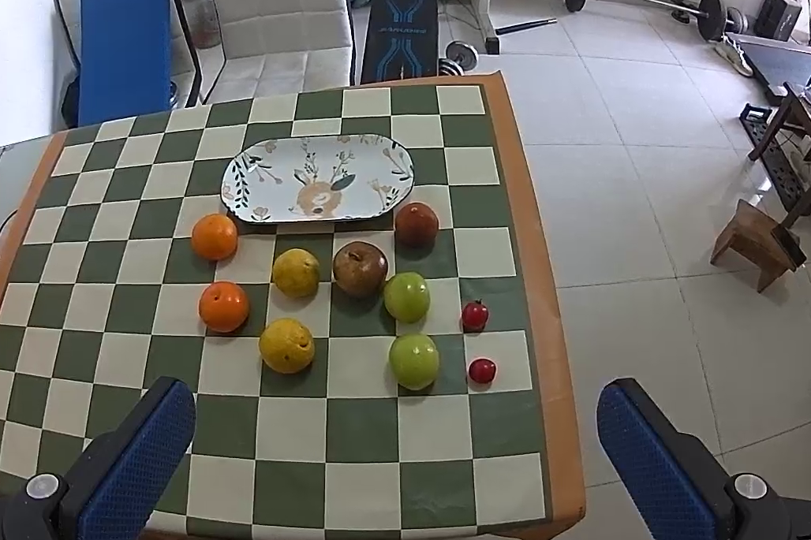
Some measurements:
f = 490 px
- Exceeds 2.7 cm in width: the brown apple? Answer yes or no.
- Yes
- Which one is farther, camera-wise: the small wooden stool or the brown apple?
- The small wooden stool
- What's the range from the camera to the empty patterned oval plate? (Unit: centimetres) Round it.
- 68 cm
